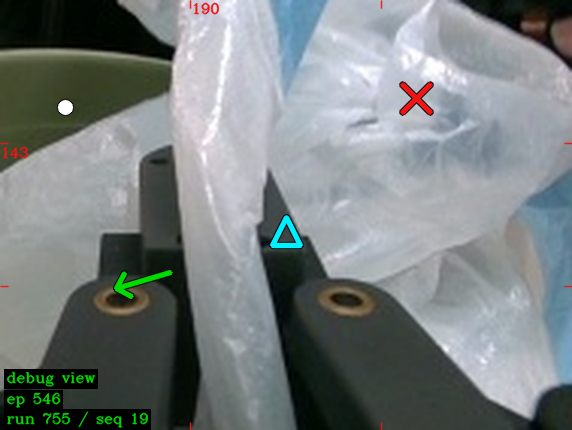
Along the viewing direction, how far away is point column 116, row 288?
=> 7.8 centimeters
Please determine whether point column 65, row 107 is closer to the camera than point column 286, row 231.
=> no
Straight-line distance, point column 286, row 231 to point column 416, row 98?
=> 8.8 centimeters
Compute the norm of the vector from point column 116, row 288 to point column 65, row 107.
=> 20.4 centimeters
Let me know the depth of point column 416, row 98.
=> 17.0 centimeters
